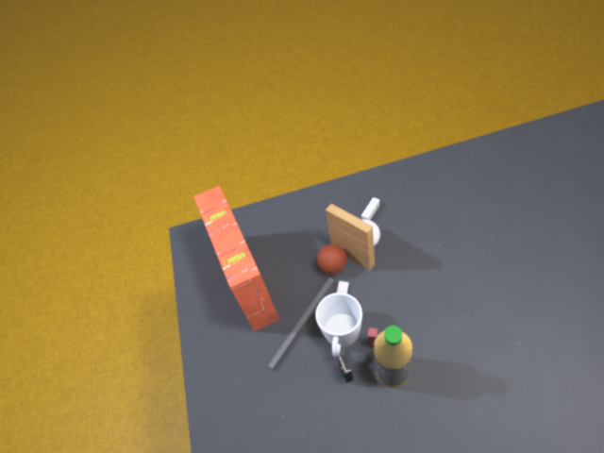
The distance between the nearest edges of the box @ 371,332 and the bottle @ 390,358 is 2 centimeters.
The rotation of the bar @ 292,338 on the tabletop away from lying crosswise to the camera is 56°.
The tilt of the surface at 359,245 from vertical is 0°.
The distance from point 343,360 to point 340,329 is 9 centimeters.
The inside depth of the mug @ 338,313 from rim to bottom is 8 centimeters.
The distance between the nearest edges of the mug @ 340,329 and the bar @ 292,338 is 4 centimeters.
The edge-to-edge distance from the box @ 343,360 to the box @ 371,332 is 6 centimeters.
